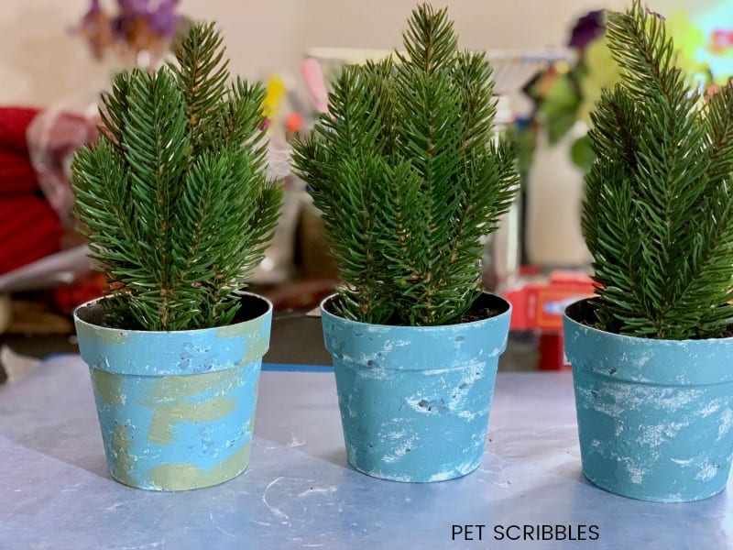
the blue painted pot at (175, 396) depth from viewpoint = 593 mm
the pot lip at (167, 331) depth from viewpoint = 587 mm
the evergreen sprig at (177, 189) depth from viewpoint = 571 mm
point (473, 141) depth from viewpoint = 589 mm
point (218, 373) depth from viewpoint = 597 mm
